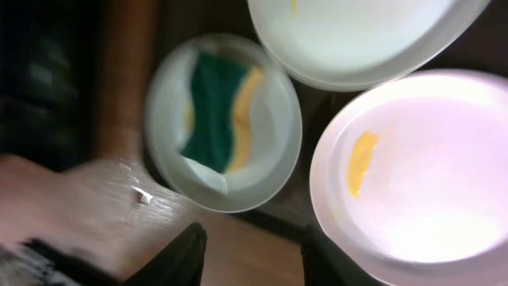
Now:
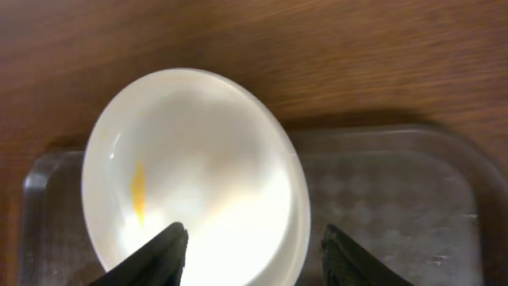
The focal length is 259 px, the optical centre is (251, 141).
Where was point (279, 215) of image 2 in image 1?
[430, 14]
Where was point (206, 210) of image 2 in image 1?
[350, 14]
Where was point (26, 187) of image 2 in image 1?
out of view
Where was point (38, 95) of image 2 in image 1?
out of view
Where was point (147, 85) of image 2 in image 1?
out of view
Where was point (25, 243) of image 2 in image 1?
[150, 41]
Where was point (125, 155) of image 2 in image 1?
out of view
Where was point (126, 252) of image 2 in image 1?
[271, 39]
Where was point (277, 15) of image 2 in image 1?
out of view
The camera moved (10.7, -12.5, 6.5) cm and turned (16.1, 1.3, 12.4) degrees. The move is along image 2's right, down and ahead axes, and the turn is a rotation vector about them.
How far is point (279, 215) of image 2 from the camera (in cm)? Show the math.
In image 1: (430, 14)
Lens distortion: small
With the camera's turn undone = (430, 14) rotated by (-16.1, -1.3, -12.4) degrees = (383, 66)
Parallax in y = 66 − 215 = -149 px
Pixels from centre = 66 − 141 = -75 px
Depth = (focal length × move down − pixels from centre × move ahead) ÷ parallax = (259 × (-12.5) − (-75) × 6.5) ÷ (-149) = (-3237.5 − (-487.5)) ÷ (-149) = -2750 ÷ (-149) = 18.5 cm
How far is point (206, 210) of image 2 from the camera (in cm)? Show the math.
In image 1: (350, 14)
Lens distortion: small
With the camera's turn undone = (350, 14) rotated by (-16.1, -1.3, -12.4) degrees = (315, 80)
Parallax in y = 80 − 210 = -130 px
Pixels from centre = 80 − 141 = -61 px
Depth = (focal length × move down − pixels from centre × move ahead) ÷ parallax = (259 × (-12.5) − (-61) × 6.5) ÷ (-130) = (-3237.5 − (-396.5)) ÷ (-130) = -2841 ÷ (-130) = 21.9 cm
